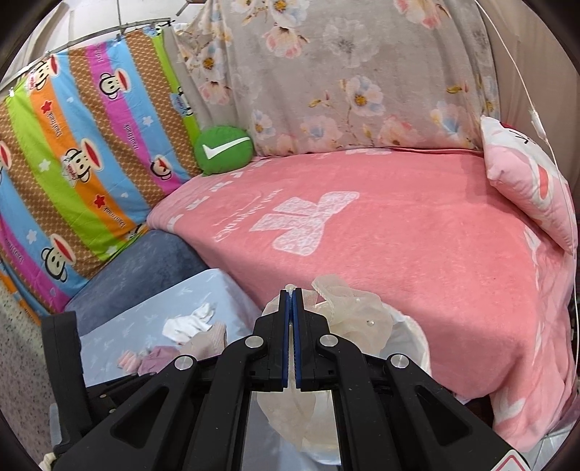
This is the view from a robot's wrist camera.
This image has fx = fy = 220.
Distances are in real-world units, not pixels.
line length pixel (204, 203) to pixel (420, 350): 88.0 cm
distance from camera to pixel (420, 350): 25.4 cm
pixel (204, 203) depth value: 87.1 cm
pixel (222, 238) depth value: 59.9 cm
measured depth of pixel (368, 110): 72.1 cm
